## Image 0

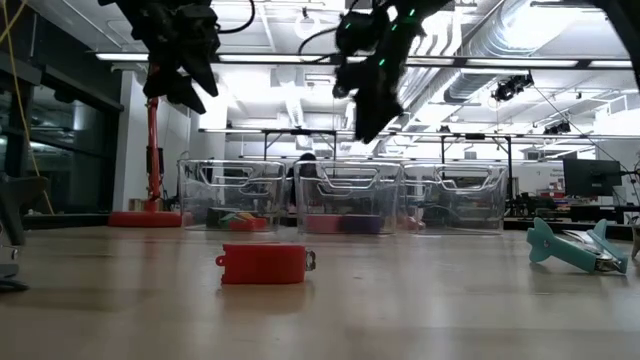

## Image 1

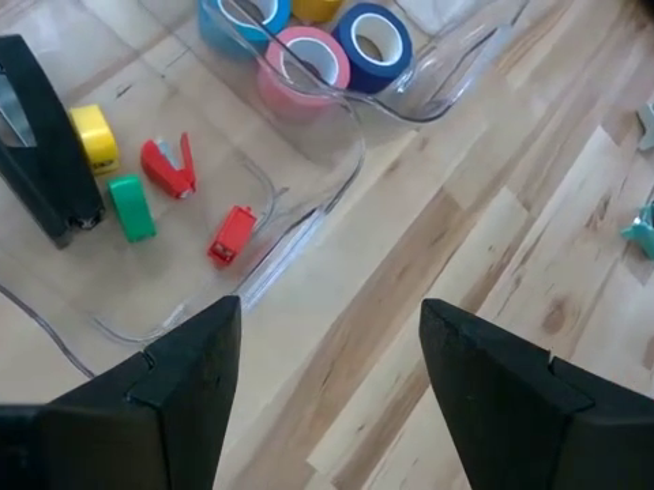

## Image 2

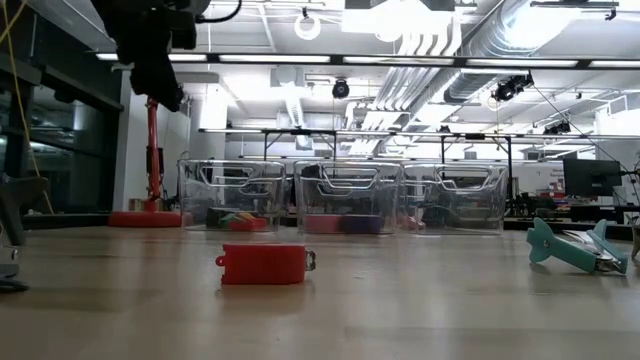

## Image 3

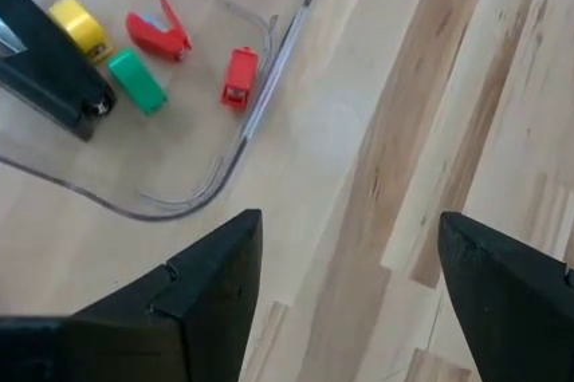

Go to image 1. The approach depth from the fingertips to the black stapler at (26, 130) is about 15.5 cm.
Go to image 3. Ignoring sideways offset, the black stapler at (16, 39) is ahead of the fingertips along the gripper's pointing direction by 15.9 cm.
